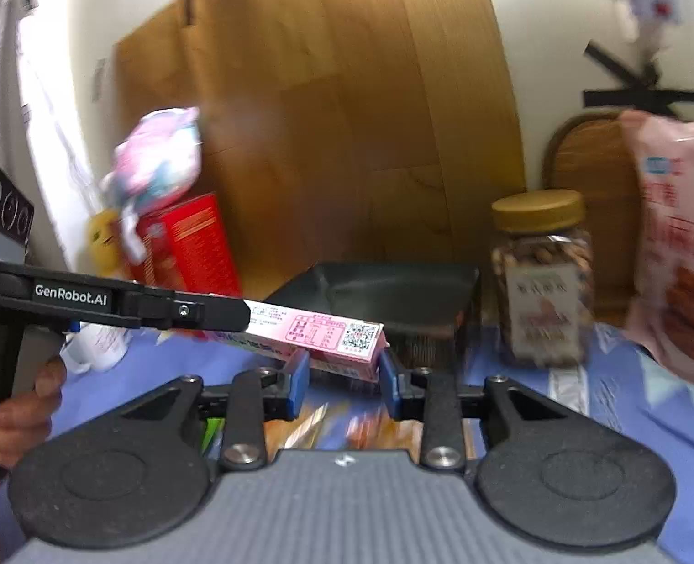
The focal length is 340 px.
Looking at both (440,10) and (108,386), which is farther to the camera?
(108,386)

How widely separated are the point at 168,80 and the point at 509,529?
632mm

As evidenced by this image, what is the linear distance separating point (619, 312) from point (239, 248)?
0.547 meters

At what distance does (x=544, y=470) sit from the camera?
4.7 centimetres

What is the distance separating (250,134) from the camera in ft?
1.402

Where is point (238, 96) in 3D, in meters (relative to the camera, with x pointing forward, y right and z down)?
(0.406, -0.151, -0.257)

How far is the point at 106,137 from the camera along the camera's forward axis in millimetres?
573

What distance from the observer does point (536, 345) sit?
286 millimetres

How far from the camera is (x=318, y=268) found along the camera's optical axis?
0.429m

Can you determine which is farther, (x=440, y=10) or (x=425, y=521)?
(x=440, y=10)

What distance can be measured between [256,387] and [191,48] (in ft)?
1.757

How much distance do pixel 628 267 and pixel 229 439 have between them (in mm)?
405

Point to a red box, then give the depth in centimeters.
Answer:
[187, 247], 42.8 centimeters

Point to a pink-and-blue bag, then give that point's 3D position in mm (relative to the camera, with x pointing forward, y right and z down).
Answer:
[160,160], at (380, -245, -159)

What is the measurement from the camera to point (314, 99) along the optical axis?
14.34 inches

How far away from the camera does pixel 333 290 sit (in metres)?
0.387

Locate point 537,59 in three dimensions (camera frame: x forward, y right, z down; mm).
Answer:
(256, 198, -229)

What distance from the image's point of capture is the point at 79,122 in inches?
23.80

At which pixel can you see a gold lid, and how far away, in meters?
[538, 213], 0.254 meters

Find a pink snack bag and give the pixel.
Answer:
(676, 247)

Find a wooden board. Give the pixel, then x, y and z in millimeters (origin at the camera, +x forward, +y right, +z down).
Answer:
(333, 119), at (368, -15, -190)

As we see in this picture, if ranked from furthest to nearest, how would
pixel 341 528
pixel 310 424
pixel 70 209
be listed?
1. pixel 70 209
2. pixel 310 424
3. pixel 341 528
